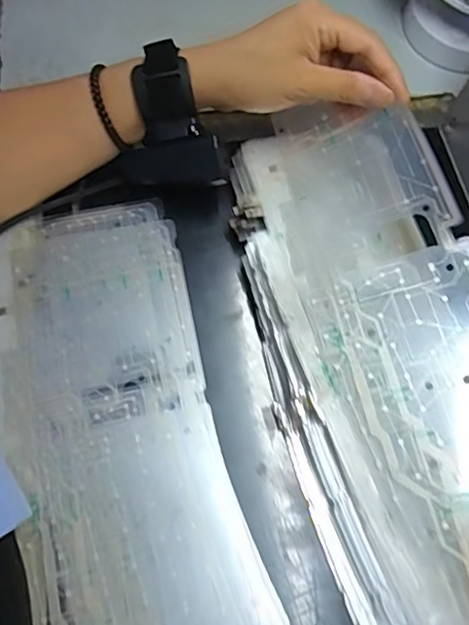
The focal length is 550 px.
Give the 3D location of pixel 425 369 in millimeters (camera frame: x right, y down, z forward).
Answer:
(104, 29, 318)

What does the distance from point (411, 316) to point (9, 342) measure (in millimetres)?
249

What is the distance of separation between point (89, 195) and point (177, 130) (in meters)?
0.081

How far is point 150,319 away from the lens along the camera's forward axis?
369 millimetres

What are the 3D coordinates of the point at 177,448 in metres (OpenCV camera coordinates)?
(-0.035, 0.079, 0.344)

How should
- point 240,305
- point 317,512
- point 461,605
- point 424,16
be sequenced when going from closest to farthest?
point 461,605 → point 317,512 → point 240,305 → point 424,16

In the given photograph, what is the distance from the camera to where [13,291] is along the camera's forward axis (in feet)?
1.212

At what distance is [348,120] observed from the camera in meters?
0.359

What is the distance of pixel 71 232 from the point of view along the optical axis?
1.255ft

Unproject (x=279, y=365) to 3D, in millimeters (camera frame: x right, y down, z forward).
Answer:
(27, 31, 355)

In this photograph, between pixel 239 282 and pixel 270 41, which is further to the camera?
pixel 239 282

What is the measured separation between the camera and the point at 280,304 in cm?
34.5

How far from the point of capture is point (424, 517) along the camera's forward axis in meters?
0.306

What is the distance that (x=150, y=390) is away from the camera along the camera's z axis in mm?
354

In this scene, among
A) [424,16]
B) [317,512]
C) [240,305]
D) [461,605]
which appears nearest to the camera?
[461,605]

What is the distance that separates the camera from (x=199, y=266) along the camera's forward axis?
1.265 feet

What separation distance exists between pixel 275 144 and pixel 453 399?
198mm

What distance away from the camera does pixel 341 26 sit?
31.8 centimetres

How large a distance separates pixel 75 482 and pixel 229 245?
17.8 centimetres

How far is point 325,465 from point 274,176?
186 mm

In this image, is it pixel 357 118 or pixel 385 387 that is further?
pixel 357 118

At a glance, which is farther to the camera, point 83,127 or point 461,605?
point 83,127

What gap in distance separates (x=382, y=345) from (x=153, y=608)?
18.8 cm
